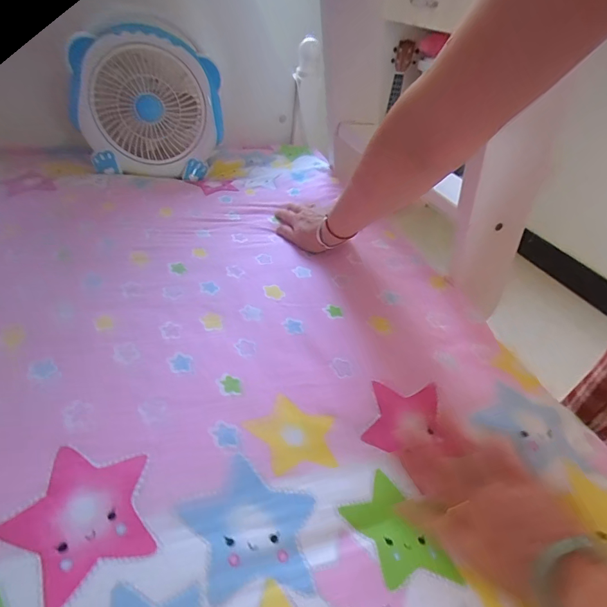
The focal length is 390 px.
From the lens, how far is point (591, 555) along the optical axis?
0.29 metres

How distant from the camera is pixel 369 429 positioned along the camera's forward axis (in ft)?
1.28

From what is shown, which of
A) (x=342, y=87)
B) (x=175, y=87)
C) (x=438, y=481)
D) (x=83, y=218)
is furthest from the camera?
(x=342, y=87)

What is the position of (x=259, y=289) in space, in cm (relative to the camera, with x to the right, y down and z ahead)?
(-5.8, -1.9, 51.5)

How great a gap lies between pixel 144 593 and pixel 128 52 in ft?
2.36

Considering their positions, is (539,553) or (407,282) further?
(407,282)

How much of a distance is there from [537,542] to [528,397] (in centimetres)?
15.5

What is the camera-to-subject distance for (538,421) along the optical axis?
393 millimetres

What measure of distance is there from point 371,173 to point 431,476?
0.965 ft

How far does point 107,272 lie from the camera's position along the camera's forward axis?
49.5cm

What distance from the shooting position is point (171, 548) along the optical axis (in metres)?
0.29

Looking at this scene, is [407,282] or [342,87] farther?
[342,87]

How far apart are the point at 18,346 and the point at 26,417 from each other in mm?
95

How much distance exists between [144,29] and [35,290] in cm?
44.9

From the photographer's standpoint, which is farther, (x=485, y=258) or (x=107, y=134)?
(x=107, y=134)

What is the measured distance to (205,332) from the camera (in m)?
0.45

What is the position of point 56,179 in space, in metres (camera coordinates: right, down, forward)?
(-0.417, -0.210, 0.660)

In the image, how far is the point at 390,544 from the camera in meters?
0.32

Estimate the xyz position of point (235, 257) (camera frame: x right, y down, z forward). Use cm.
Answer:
(-9.8, -6.6, 56.3)

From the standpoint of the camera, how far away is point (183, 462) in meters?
0.33

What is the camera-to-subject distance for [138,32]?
605 mm

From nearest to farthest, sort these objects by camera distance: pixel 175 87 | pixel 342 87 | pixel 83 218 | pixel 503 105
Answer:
pixel 503 105 → pixel 83 218 → pixel 175 87 → pixel 342 87

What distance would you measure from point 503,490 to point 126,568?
30.7 centimetres
